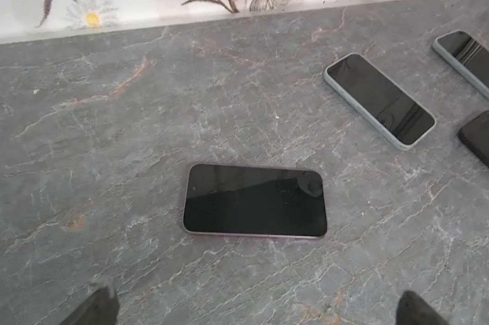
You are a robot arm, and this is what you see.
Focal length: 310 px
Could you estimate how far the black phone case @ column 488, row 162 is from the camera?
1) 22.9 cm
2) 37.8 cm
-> 2) 37.8 cm
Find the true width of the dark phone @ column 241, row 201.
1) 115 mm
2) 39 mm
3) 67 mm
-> 3) 67 mm
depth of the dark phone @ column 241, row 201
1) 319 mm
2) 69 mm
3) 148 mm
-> 1) 319 mm
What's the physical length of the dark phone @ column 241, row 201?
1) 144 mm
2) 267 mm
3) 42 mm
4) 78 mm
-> 1) 144 mm
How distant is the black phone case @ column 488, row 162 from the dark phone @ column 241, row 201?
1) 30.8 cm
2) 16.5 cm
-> 1) 30.8 cm
